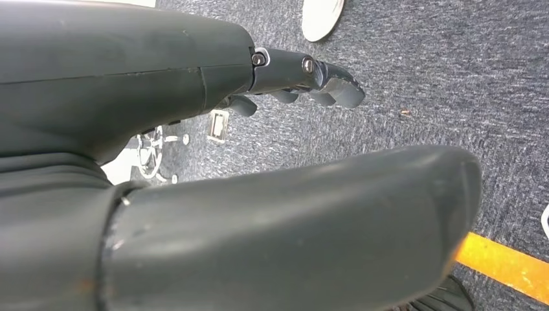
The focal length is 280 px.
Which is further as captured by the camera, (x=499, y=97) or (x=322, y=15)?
(x=322, y=15)

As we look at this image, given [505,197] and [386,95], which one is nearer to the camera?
[505,197]

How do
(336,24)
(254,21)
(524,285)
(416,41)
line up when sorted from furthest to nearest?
(254,21) → (336,24) → (416,41) → (524,285)

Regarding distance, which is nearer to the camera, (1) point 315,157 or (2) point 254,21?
(1) point 315,157

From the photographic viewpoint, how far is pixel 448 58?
1.613 feet

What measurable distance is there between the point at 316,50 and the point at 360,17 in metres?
0.13

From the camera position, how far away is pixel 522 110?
41.8cm

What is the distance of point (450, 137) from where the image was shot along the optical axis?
0.48 metres

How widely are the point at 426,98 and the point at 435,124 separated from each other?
53mm

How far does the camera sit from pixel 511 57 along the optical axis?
1.411ft

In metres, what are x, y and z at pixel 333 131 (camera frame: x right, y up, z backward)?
(0.138, 0.051, -0.664)

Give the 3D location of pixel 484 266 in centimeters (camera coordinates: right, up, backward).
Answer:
(33.6, -18.2, -44.3)

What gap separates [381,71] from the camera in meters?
0.58

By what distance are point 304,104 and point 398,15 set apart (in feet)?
0.94

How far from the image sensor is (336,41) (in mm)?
660

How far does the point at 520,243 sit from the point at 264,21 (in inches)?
31.17

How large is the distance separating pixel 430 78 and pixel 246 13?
2.064 ft

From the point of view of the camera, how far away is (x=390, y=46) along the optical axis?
56.7cm

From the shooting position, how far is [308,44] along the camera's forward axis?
720 millimetres

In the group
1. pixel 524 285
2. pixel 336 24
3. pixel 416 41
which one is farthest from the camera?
pixel 336 24

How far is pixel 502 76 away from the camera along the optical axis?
1.433 feet

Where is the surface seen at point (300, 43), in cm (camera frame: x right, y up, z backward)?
(6.8, 29.0, -73.7)

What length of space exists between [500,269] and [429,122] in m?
0.26
